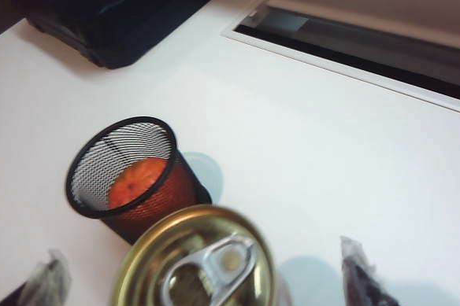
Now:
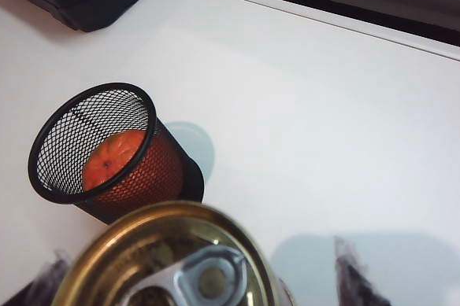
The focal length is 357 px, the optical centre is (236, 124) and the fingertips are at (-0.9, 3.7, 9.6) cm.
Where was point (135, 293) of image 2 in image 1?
[178, 266]
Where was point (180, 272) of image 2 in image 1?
[209, 253]
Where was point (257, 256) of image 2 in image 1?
[264, 243]
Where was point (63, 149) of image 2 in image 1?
[93, 172]
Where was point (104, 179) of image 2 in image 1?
[128, 200]
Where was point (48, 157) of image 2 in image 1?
[81, 178]
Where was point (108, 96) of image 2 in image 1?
[135, 128]
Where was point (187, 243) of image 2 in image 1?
[214, 235]
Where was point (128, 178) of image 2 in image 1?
[150, 198]
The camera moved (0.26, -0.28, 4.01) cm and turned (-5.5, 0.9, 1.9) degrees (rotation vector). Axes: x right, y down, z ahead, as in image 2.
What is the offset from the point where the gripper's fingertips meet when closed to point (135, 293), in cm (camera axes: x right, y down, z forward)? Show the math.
Same point in image 1: (178, 266)
Lens distortion: small
Without the rotation = (178, 266) rotated by (5.5, -0.9, -1.9) degrees = (178, 230)
Disparity in y = 230 - 293 = -63 px
Pixels from centre = 230 - 124 = 106 px
Depth = (focal length * move down - pixels from centre * move ahead) / disparity = (357 * (-0.28) - 106 * 4.01) / (-63) = (-99.96 - 425.06) / (-63) = -525.02 / (-63) = 8.3 cm
Right of the camera = (x - centre x) * depth / focal length = (135 - 236) * 8.3 / 357 = -2.3 cm
Down from the camera = (y - centre y) * depth / focal length = (293 - 124) * 8.3 / 357 = 3.9 cm
From the fingertips = (right, down, depth) - fingertips = (-2.3, 3.9, 8.3) - (-0.9, 3.7, 9.6) = (-1.4, 0.2, -1.3) cm
Would the fingertips close on that exact spot? yes
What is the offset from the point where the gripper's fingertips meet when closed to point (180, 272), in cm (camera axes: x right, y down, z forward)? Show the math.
Same point in image 1: (209, 253)
Lens distortion: small
Without the rotation = (209, 253) rotated by (5.5, -0.9, -1.9) degrees = (208, 216)
Disparity in y = 216 - 272 = -56 px
Pixels from centre = 216 - 124 = 92 px
Depth = (focal length * move down - pixels from centre * move ahead) / disparity = (357 * (-0.28) - 92 * 4.01) / (-56) = (-99.96 - 368.92) / (-56) = -468.88 / (-56) = 8.4 cm
Right of the camera = (x - centre x) * depth / focal length = (180 - 236) * 8.4 / 357 = -1.3 cm
Down from the camera = (y - centre y) * depth / focal length = (272 - 124) * 8.4 / 357 = 3.5 cm
From the fingertips = (right, down, depth) - fingertips = (-1.3, 3.5, 8.4) - (-0.9, 3.7, 9.6) = (-0.4, -0.2, -1.2) cm
Would the fingertips close on that exact spot? yes
